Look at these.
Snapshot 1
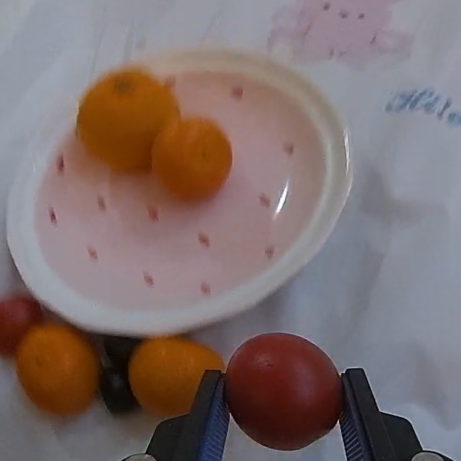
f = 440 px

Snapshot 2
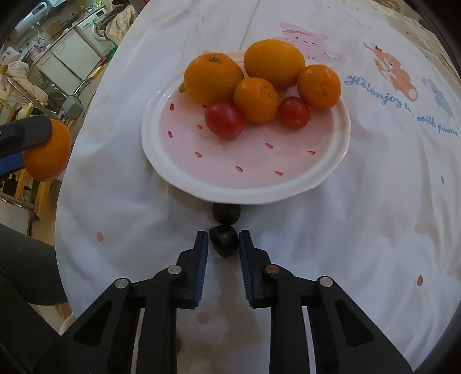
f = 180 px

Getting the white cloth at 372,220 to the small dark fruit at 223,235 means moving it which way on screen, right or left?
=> left
